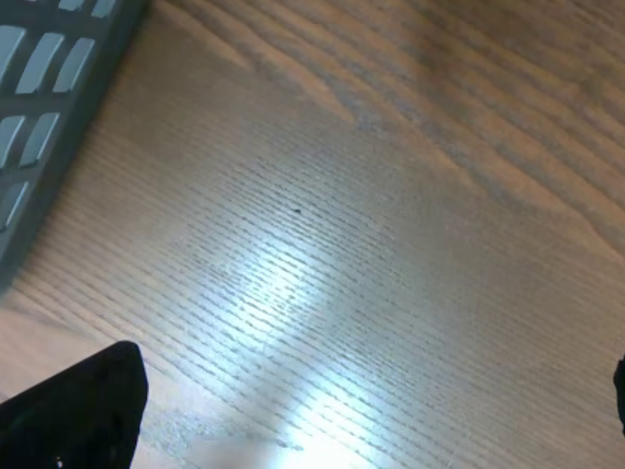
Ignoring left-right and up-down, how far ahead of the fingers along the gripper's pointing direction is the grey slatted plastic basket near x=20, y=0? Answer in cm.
approximately 9.5 cm
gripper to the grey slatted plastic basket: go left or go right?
left
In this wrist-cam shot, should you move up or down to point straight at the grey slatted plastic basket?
up
